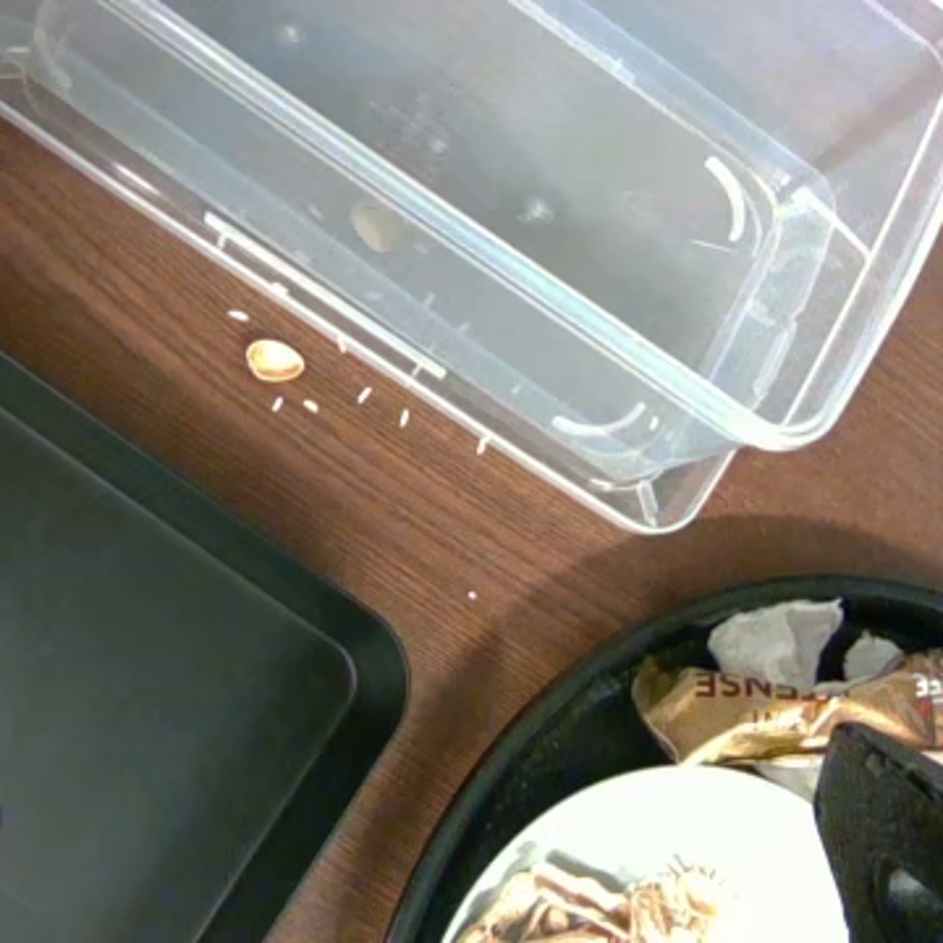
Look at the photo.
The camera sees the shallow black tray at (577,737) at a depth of 29.9 cm.
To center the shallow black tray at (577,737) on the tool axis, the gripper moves 5.8 cm right and 14.3 cm down.
